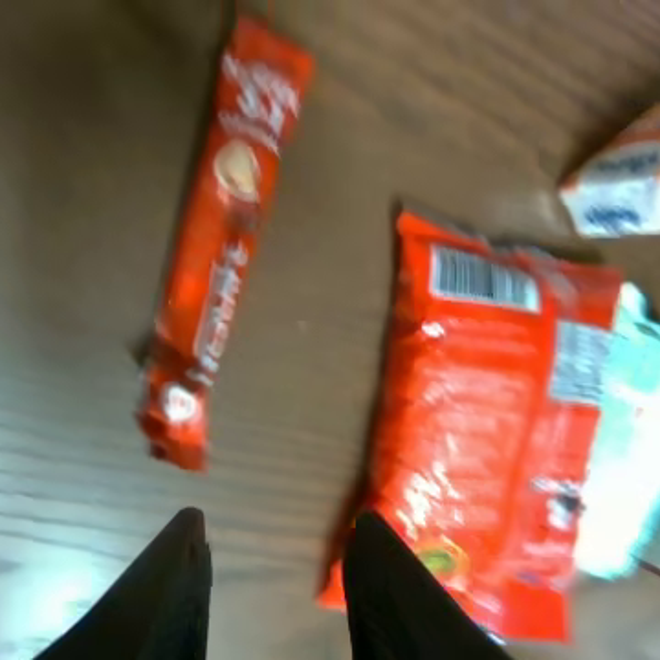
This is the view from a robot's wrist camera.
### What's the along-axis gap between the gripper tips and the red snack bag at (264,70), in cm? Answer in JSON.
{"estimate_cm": 15.0}

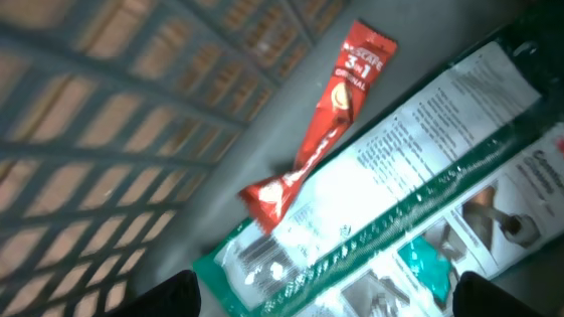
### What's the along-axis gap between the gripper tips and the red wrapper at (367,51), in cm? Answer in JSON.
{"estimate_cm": 16.1}

